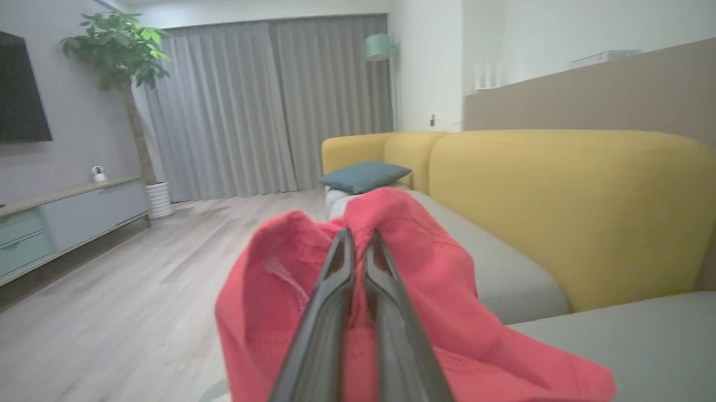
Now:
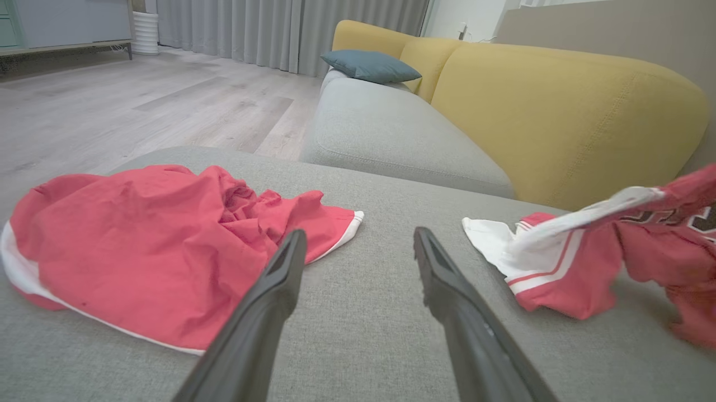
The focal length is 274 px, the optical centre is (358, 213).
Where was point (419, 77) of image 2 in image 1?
[410, 172]
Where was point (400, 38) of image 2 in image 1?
[378, 138]
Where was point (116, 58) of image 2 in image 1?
[136, 230]
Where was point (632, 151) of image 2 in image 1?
[665, 222]
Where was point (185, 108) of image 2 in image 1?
[208, 266]
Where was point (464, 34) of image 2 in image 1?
[434, 121]
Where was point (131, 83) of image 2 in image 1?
[154, 254]
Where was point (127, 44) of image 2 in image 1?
[145, 215]
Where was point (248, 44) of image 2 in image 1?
[248, 180]
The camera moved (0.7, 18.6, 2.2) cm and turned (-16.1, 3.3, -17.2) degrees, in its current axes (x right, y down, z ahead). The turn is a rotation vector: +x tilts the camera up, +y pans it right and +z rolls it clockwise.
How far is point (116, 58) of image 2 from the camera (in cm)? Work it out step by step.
Match in image 1: (136, 230)
Lens distortion: too large to triangulate
Depth by eye ≈ 222.2 cm
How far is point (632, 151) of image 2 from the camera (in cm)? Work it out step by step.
Match in image 1: (665, 222)
Lens distortion: too large to triangulate
Depth by eye ≈ 57.2 cm
